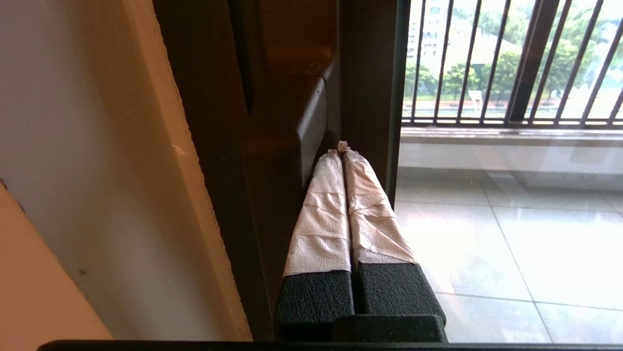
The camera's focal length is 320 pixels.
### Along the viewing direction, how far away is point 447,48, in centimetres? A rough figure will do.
162 centimetres

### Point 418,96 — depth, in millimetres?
1777 millimetres

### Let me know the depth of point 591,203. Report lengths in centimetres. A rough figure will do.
161 centimetres

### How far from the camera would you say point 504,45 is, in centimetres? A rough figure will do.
155 centimetres

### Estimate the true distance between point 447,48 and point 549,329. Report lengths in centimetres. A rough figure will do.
131 centimetres

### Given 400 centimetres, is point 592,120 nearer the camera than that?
yep

